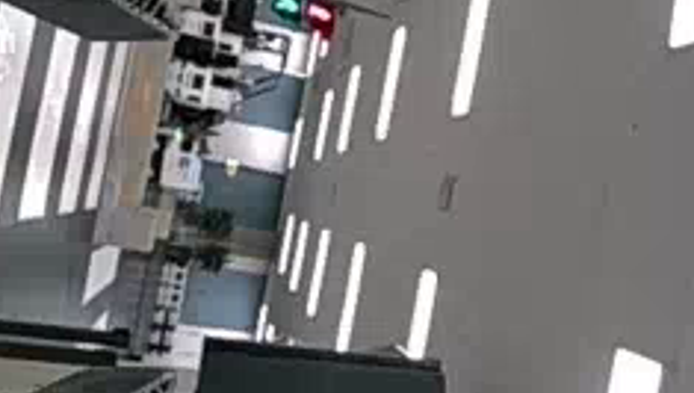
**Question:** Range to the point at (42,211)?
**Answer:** 404.9 cm.

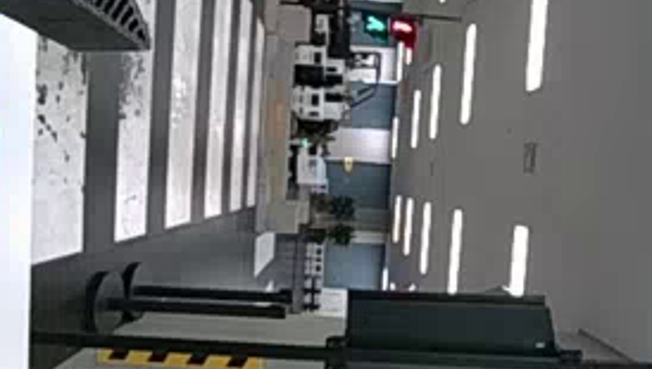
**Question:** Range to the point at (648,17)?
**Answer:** 258.2 cm.

